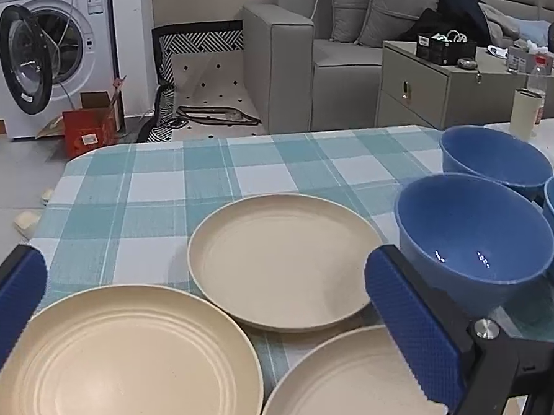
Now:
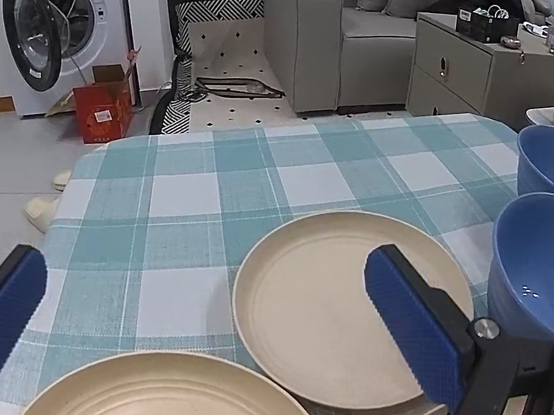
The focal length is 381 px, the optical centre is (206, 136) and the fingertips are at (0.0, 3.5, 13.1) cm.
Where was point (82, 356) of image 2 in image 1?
[67, 298]
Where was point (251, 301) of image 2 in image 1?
[204, 261]
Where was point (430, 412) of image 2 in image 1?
[352, 332]
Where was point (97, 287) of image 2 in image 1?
[83, 250]
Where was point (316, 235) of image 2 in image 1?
[259, 212]
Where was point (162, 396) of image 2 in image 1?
[128, 322]
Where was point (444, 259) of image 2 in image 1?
[369, 233]
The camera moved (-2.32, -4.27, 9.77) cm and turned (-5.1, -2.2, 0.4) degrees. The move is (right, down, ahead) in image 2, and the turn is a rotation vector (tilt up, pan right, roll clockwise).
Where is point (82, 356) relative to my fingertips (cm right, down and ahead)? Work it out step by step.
Same point in image 1: (67, 298)
Lens distortion: too large to triangulate
Depth ≈ 24.8 cm
Right of the camera ≈ -9.6 cm
Down from the camera ≈ 17.0 cm
From the fingertips = (right, down, depth) − fingertips = (-9.6, 17.0, 24.8) − (0.0, 3.5, 13.1) = (-9.6, 13.5, 11.7) cm
If I closed now, would that point be between the fingertips? no
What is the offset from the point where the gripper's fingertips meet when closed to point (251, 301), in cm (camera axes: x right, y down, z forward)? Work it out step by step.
Same point in image 1: (204, 261)
Lens distortion: too large to triangulate
Depth ≈ 28.1 cm
Right of the camera ≈ 3.6 cm
Down from the camera ≈ 13.1 cm
From the fingertips = (right, down, depth) − fingertips = (3.6, 13.1, 28.1) − (0.0, 3.5, 13.1) = (3.6, 9.6, 15.0) cm
If I closed now, would that point be between the fingertips? no
